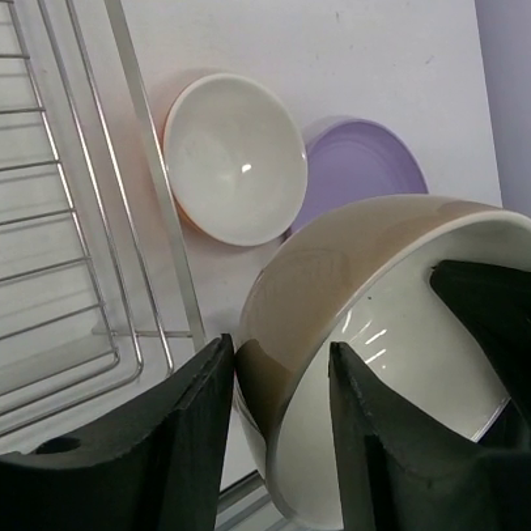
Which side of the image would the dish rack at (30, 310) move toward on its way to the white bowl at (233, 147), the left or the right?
Right
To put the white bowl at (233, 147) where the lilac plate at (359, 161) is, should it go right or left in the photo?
Right
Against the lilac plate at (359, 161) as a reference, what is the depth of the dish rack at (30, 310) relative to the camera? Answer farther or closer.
Closer
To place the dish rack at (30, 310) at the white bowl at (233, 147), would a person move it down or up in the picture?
Up
